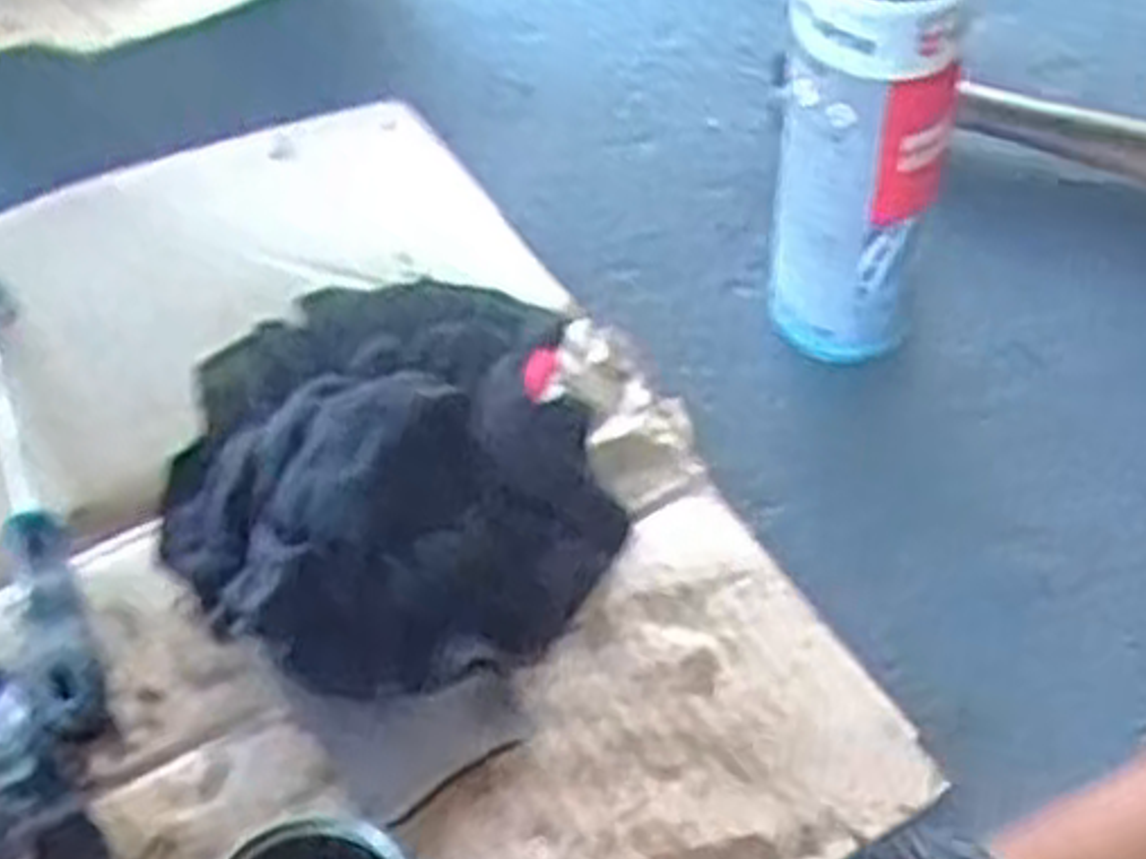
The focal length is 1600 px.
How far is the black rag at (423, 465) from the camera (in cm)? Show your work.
Edges: (159, 513), (628, 513)
Physical size: about 18.6 cm
Size in the image = 628 - 159 = 469 px
Distance = focal length * physical size / size in the image = 1600 * 18.6 / 469 = 63.5 cm
